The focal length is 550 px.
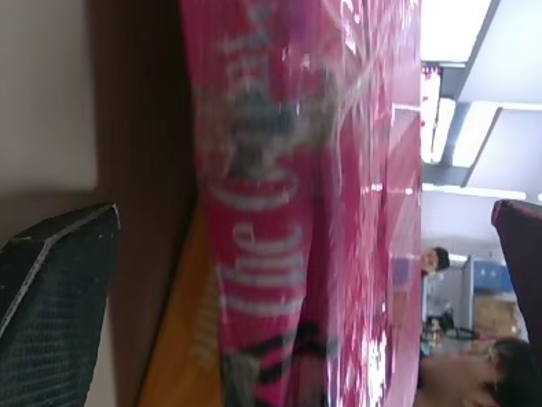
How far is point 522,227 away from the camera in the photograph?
0.304 feet

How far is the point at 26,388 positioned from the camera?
6.4 cm

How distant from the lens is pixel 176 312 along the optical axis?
5.42 inches

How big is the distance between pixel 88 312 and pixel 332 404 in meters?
0.04

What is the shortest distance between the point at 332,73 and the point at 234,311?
42 millimetres

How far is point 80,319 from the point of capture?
79 millimetres

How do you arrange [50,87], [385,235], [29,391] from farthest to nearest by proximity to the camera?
1. [385,235]
2. [50,87]
3. [29,391]

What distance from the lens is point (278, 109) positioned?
0.261 ft

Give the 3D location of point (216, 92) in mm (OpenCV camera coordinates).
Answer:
(-8, -17, 82)

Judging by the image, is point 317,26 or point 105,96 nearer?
point 317,26

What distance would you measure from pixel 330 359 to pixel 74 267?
0.04 metres

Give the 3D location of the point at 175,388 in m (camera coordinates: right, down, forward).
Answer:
(-0.023, 0.044, 0.132)

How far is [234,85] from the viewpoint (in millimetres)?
81

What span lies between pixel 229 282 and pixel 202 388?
52mm

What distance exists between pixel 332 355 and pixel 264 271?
1.9 cm

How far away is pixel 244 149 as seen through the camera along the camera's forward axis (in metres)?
0.08

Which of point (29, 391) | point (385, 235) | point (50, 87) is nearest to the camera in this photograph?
point (29, 391)

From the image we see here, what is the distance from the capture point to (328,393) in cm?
9.4

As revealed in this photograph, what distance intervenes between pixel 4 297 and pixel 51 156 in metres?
0.03

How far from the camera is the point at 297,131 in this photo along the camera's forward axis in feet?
0.26

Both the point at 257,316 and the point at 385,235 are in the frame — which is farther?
the point at 385,235

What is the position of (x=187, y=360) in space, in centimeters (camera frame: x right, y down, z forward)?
(-2.0, 3.8, 13.4)
